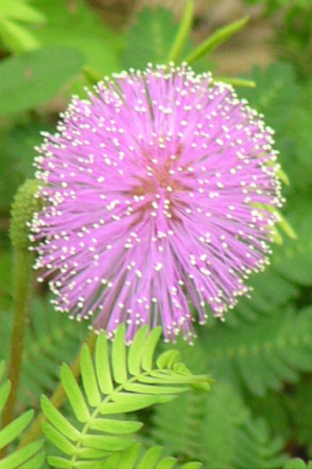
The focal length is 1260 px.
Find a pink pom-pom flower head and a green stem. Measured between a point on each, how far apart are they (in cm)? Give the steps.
Pink pom-pom flower head: pixel (155, 200), depth ≈ 9.7 cm
Green stem: pixel (57, 396), depth ≈ 9.8 cm
Difference across the image ≈ 1.7 cm
Depth difference = 9.8 − 9.7 = 0.1 cm
Distance = √(difference across the image² + depth difference²) = √(1.7² + 0.1²) = 1.7 cm
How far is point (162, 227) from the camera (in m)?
0.096
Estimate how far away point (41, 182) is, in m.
0.098
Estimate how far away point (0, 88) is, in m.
0.122
